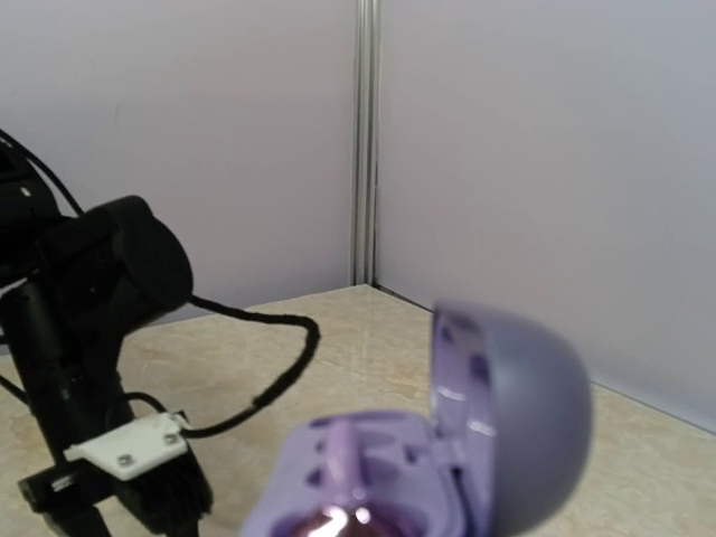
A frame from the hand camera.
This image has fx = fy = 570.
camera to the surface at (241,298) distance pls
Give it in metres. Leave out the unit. 0.911
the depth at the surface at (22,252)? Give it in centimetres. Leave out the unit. 30.5
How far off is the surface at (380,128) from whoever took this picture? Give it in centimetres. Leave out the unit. 94.9
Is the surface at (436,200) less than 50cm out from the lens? no
